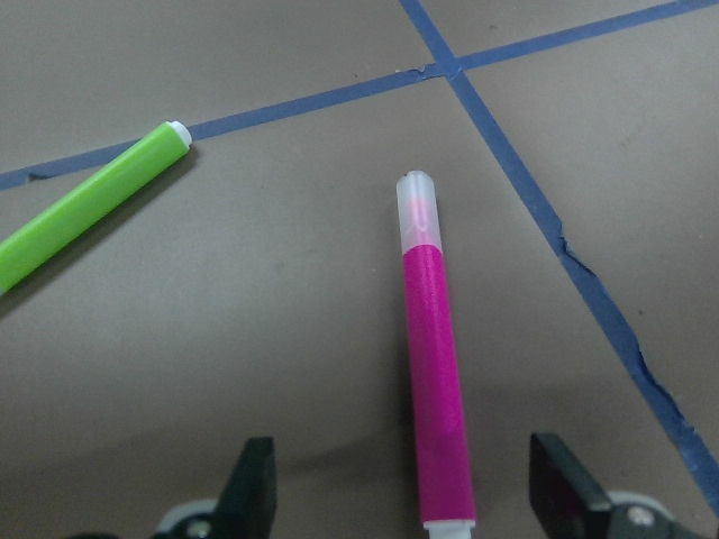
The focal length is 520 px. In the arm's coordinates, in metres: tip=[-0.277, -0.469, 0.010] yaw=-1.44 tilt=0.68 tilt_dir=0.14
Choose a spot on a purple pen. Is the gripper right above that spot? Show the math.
Purple pen: at (447, 513)
Going straight down, the gripper lands at: (398, 465)
Error right in the picture ≈ 0.013 m
Error up in the picture ≈ -0.016 m
Picture right, in the arm's axes = (cos(yaw), sin(yaw)) = (cos(-1.44), sin(-1.44)) = (0.130, -0.991)
Picture up, in the arm's axes = (-sin(yaw), cos(yaw)) = (0.991, 0.130)
Move = error right · picture right + error up · picture up = 0.013 · (0.130, -0.991) + (-0.016) · (0.991, 0.130) = (-0.014, -0.015) m
Target = tip + move = (-0.277, -0.469) + (-0.014, -0.015) = (-0.291, -0.484) m
Distance to move = √((-0.014)² + (-0.015)²) = 0.021 m
Lined up (within 0.02 m)? 0.021 ≥ 0.02, so no
